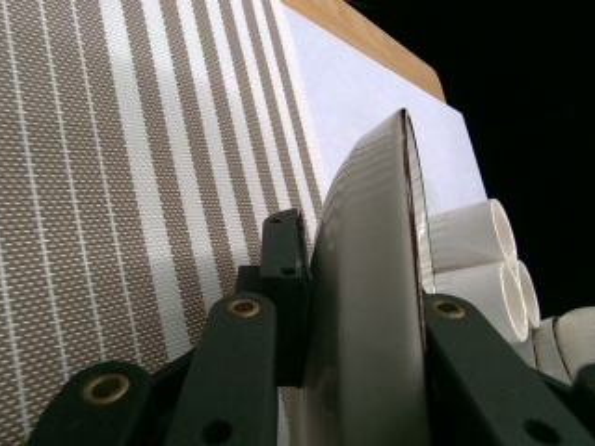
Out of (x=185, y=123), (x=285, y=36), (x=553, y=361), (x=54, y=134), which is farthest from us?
(x=553, y=361)

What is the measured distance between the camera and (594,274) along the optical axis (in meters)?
1.058

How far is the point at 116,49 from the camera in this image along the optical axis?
0.564 feet

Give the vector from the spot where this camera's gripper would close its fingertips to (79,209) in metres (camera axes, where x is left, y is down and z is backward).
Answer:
(0.085, -0.012, -0.029)

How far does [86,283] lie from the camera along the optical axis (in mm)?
138

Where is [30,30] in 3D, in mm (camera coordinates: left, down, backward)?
(98, -71, -144)

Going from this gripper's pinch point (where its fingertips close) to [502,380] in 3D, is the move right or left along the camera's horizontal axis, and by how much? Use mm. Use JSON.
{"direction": "right", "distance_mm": 23}

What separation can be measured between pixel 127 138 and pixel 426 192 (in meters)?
0.345

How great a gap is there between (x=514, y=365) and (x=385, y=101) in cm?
38.7

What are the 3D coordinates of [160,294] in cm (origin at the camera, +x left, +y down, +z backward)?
(5.5, 2.9, -15.9)

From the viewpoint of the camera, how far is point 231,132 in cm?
21.7

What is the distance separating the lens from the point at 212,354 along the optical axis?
0.203ft

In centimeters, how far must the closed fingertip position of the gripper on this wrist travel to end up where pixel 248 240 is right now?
9.7

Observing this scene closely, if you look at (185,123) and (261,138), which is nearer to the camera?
(185,123)

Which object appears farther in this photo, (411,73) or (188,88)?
(411,73)

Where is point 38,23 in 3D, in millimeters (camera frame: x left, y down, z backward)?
(97, -75, -147)

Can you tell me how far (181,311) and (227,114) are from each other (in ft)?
0.361

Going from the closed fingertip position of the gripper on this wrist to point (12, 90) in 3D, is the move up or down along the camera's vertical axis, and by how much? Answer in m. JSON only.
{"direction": "up", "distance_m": 0.053}

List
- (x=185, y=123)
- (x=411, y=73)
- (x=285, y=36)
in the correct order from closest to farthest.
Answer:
(x=185, y=123) → (x=285, y=36) → (x=411, y=73)

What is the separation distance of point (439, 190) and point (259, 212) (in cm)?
31.9

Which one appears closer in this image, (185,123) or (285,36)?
(185,123)

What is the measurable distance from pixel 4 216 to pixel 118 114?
6.2cm

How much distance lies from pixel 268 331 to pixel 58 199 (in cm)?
10.8

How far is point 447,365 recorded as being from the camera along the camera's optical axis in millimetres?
62

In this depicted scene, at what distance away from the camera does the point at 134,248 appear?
0.511ft

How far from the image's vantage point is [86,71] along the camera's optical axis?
0.158 metres

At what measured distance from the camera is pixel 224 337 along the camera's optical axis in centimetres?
6.6
